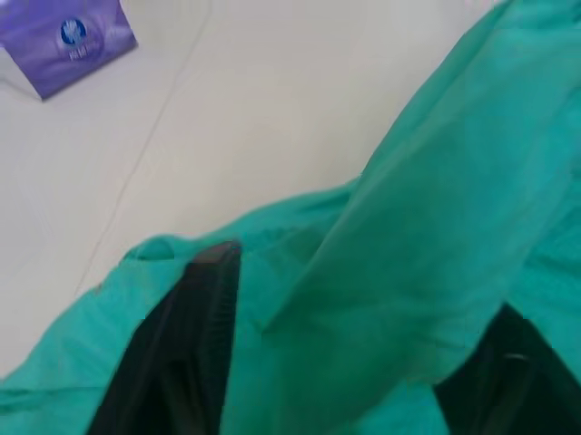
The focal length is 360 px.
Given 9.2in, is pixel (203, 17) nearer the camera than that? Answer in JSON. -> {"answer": false}
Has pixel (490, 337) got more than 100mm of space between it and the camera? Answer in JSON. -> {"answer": false}
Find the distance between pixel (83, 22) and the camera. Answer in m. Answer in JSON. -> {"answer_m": 0.339}
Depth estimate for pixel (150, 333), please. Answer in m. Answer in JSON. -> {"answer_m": 0.067}
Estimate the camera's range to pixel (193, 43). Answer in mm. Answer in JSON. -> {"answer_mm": 358}
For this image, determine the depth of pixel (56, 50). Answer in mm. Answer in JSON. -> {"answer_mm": 331}
